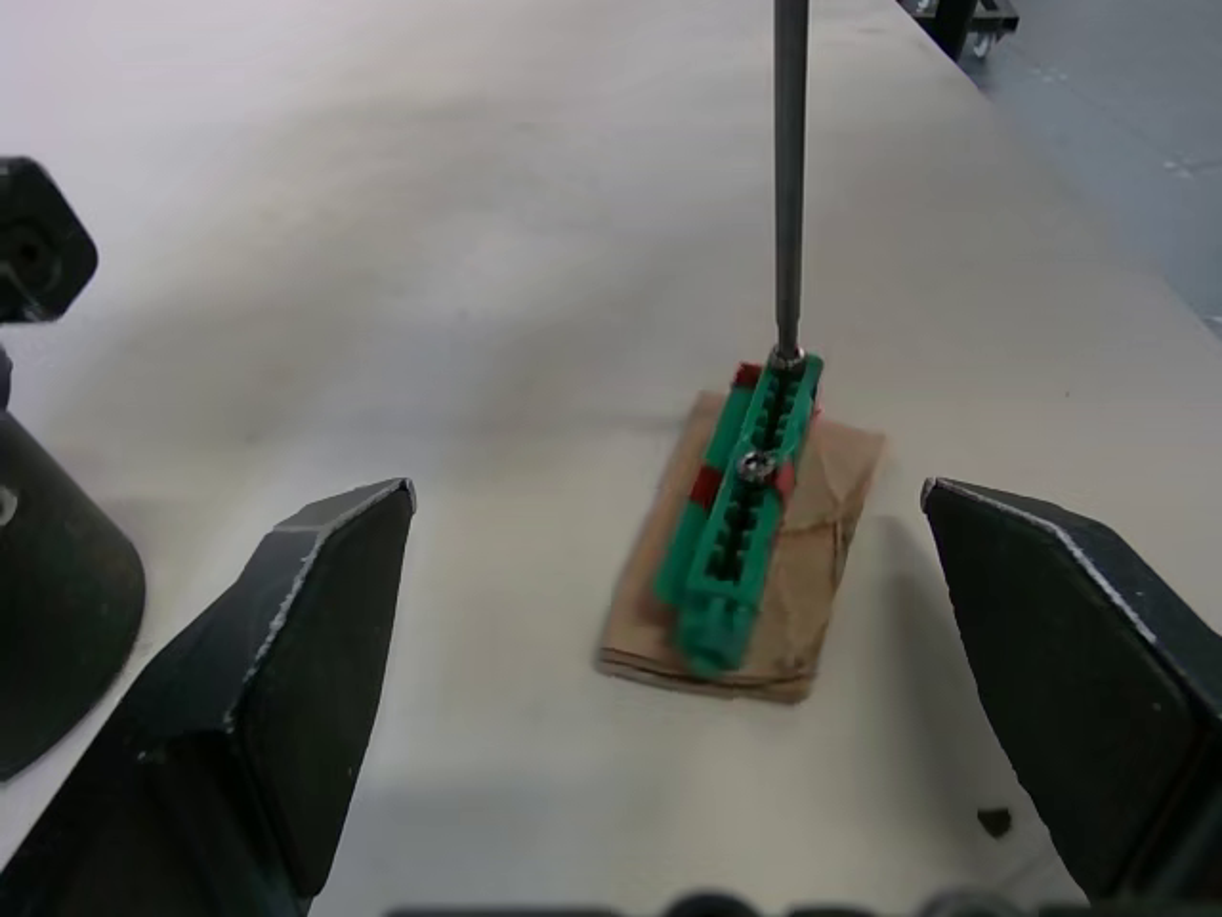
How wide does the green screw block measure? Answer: 1.4 centimetres
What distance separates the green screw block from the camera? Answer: 10.1 centimetres
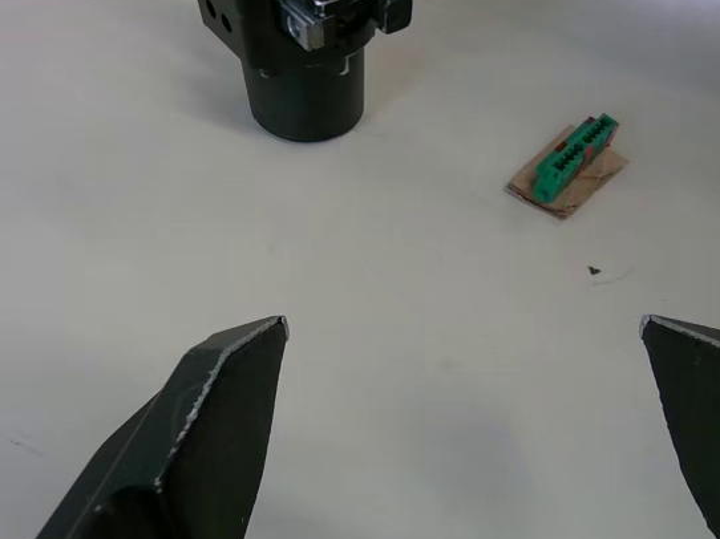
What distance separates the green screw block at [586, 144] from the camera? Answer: 21.7 centimetres
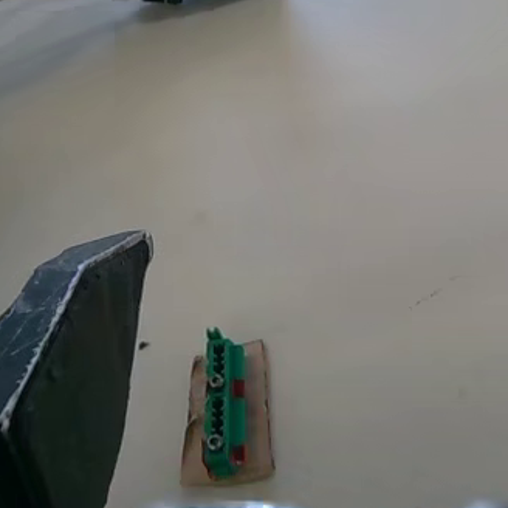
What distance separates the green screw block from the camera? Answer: 19.4 centimetres
